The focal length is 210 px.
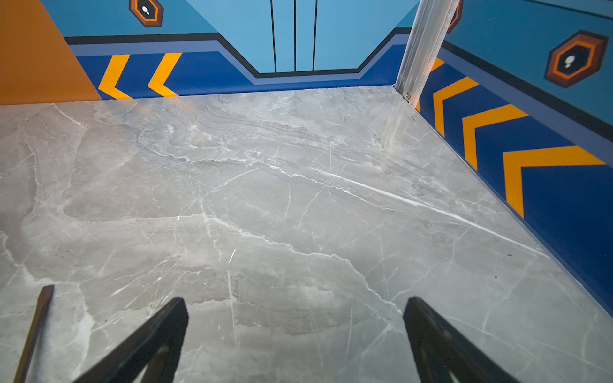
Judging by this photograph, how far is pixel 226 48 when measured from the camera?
1.230 feet

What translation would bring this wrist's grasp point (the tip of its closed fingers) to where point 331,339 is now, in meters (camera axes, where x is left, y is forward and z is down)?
(-0.022, 0.054, 0.048)

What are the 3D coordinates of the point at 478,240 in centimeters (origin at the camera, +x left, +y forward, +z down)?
(-16.4, 20.0, 4.7)

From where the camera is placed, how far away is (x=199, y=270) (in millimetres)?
177

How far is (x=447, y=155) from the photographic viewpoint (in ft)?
0.929

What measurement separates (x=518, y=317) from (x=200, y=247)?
0.255 metres

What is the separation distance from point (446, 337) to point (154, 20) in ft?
1.578

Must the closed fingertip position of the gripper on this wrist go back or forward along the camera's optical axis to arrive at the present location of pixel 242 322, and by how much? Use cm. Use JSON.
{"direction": "forward", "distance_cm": 6.0}

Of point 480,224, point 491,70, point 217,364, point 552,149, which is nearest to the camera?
point 217,364

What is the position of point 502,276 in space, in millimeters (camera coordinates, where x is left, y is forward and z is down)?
(-166, 178, 70)

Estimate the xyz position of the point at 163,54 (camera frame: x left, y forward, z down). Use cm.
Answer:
(23.4, 36.4, -21.1)

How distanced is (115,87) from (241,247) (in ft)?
1.315

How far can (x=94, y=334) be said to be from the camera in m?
0.148

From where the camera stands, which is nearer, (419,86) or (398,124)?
(398,124)

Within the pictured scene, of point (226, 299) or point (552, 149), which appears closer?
point (226, 299)

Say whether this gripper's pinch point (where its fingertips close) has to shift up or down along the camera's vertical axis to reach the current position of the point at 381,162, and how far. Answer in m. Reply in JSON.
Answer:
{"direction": "up", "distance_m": 0.079}

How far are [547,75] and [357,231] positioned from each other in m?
0.279

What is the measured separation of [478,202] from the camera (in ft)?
0.755

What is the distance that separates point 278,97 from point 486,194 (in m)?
0.325

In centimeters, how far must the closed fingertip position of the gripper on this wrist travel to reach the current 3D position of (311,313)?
7.4

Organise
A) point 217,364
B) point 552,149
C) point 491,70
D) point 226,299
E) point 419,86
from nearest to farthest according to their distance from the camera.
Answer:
point 217,364 < point 226,299 < point 552,149 < point 491,70 < point 419,86

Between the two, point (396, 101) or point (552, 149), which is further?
point (396, 101)

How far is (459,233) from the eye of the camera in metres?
0.204

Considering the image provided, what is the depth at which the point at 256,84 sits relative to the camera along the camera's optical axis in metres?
0.422

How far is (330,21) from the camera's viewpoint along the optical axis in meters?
0.377

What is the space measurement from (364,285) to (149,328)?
0.475 feet

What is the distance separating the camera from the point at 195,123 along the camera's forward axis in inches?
12.71
